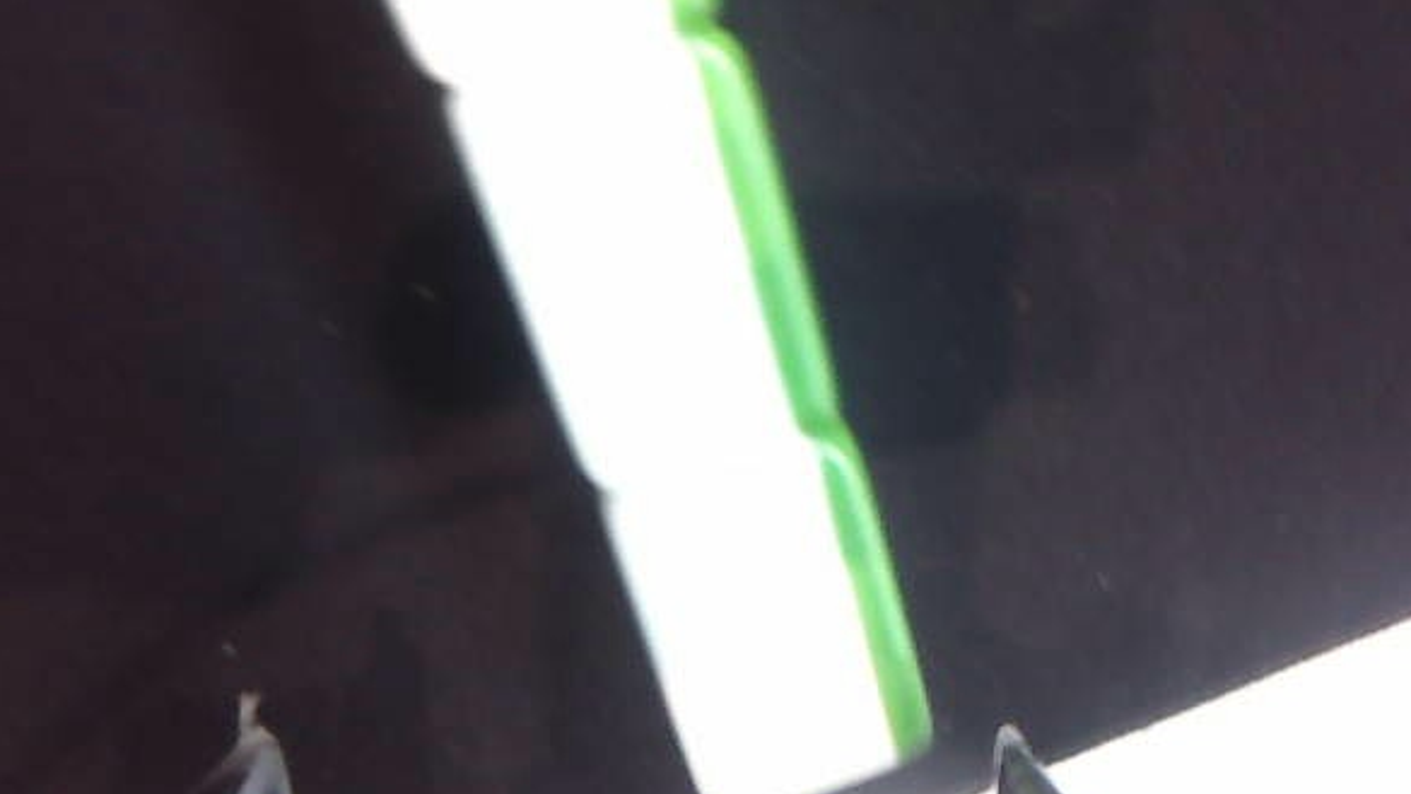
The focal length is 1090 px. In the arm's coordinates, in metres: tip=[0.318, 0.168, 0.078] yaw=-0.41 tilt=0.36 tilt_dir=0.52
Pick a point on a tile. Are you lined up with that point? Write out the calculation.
Tile: at (785, 710)
Where the gripper would land: (598, 540)
Error right in the image ≈ 0.012 m
Error up in the image ≈ 0.005 m (measured in the arm's xy plane; from this camera angle, the point appears below the landing spot)
Image right, in the arm's axes = (cos(yaw), sin(yaw)) = (cos(-0.41), sin(-0.41)) = (0.917, -0.399)
Image up, in the arm's axes = (-sin(yaw), cos(yaw)) = (0.399, 0.917)
Move = error right × image right + error up × image up = 0.012 × (0.917, -0.399) + 0.005 × (0.399, 0.917) = (0.013, 0.000) m
Target = tip + move = (0.318, 0.168) + (0.013, 0.000) = (0.331, 0.168) m
Length of the move = √(0.013² + 0.000²) = 0.013 m
Lined up (within 0.02 m)? 0.013 < 0.02, so yes
